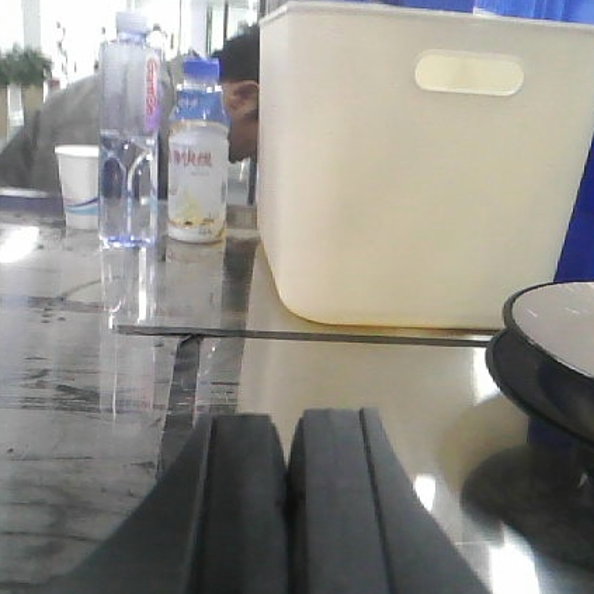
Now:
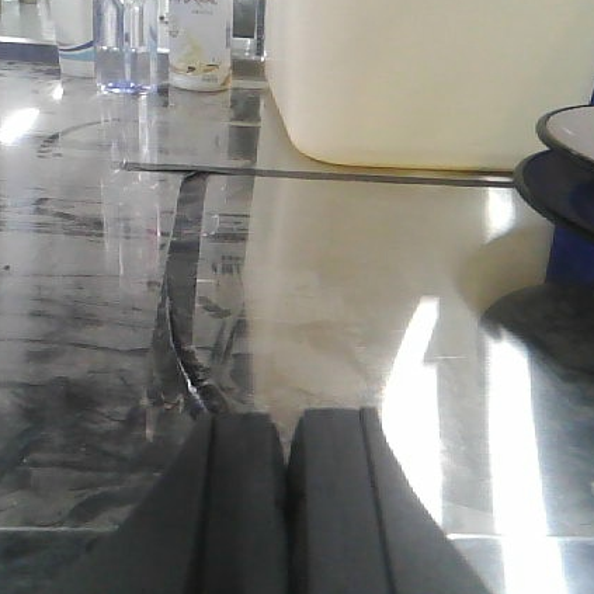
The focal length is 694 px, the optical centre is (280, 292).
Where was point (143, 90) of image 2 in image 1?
[143, 243]
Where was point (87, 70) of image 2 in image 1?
[91, 223]
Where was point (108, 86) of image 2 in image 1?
[110, 240]
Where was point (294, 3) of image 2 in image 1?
[282, 181]
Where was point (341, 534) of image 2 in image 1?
on the gripper
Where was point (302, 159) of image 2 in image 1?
[291, 317]
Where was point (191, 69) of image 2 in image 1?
[189, 223]
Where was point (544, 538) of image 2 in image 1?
out of view
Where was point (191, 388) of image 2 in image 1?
hidden
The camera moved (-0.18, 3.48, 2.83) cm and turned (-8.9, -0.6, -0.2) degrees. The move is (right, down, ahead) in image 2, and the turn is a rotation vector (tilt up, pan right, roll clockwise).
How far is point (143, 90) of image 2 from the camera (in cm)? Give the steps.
Same point in image 1: (143, 243)
Lens distortion: small
Without the rotation = (143, 243) rotated by (8.9, 0.6, 0.2) degrees = (148, 132)
Shift in y = 132 - 90 = 42 px
Pixels from centre = 132 - 292 = -160 px
Depth = (focal length * move down - pixels from centre * move ahead) / shift = (694 * 3.48 - (-160) * 2.83) / 42 = (2415.12 - (-452.8)) / 42 = 2867.92 / 42 = 68.3 cm
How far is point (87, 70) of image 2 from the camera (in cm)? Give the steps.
Same point in image 1: (91, 223)
Lens distortion: small
Without the rotation = (91, 223) rotated by (8.9, 0.6, 0.2) degrees = (94, 111)
Shift in y = 111 - 70 = 41 px
Pixels from centre = 111 - 292 = -181 px
Depth = (focal length * move down - pixels from centre * move ahead) / shift = (694 * 3.48 - (-181) * 2.83) / 41 = (2415.12 - (-512.23)) / 41 = 2927.35 / 41 = 71.4 cm
